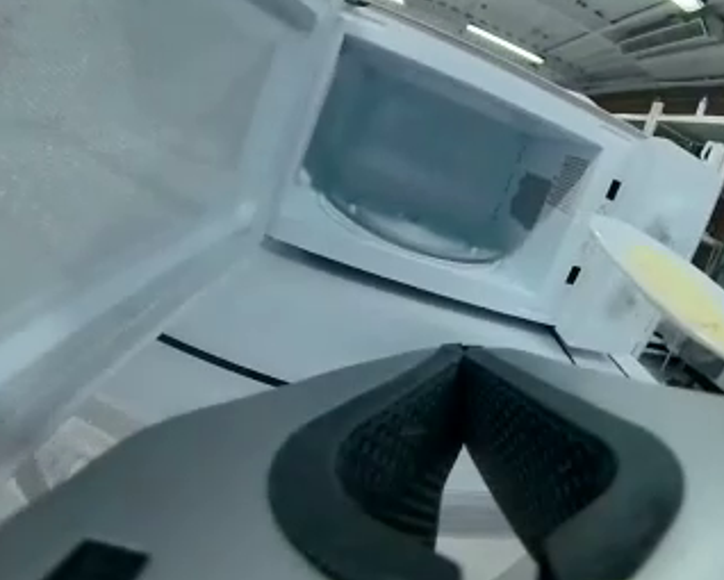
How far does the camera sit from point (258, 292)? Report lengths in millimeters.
around 291 mm

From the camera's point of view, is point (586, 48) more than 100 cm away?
yes

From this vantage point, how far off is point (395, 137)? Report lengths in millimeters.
around 512 mm

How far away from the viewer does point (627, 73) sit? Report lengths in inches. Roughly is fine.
around 97 in

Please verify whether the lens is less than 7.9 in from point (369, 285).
no

